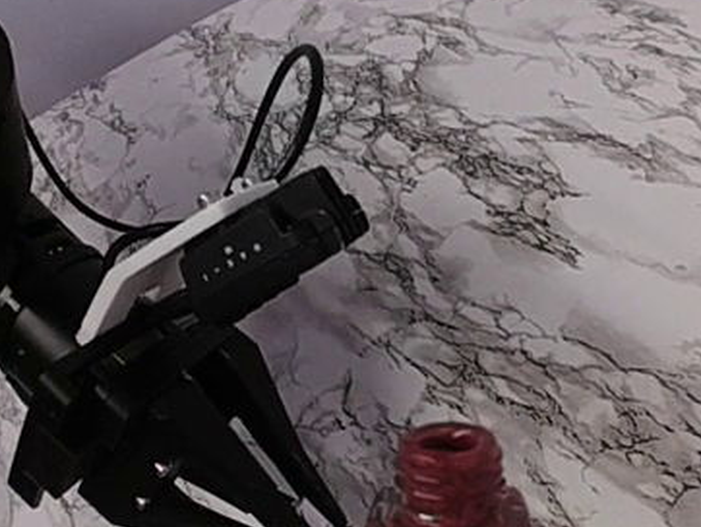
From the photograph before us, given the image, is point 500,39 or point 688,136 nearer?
point 688,136

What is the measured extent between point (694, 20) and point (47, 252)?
51.1 cm

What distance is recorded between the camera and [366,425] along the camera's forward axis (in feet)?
1.032

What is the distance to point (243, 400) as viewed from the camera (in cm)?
22.8

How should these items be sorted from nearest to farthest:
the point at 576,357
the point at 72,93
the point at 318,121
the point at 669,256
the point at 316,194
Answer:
1. the point at 316,194
2. the point at 576,357
3. the point at 669,256
4. the point at 318,121
5. the point at 72,93

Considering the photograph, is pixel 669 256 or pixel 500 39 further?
pixel 500 39

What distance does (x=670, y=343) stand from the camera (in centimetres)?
29.5

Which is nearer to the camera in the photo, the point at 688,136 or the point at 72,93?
the point at 688,136

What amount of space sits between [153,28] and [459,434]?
78.0 cm

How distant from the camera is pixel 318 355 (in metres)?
0.351

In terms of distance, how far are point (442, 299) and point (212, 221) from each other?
19.6 cm

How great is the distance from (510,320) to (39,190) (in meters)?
0.435

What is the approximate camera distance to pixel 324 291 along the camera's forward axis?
0.381 metres

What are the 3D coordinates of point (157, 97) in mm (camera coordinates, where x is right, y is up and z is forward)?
(-186, 155, 608)

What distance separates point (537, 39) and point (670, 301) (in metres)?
0.284

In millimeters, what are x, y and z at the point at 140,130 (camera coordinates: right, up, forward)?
(-190, 117, 574)

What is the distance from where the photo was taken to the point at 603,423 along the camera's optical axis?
0.917 ft

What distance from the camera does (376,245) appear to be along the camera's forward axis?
0.395 metres

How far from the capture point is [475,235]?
380mm

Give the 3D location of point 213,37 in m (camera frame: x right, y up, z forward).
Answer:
(-0.148, 0.234, 0.668)

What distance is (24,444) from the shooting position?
196mm

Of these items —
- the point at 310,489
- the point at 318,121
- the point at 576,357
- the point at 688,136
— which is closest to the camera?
the point at 310,489

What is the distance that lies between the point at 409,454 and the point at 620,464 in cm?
23.0
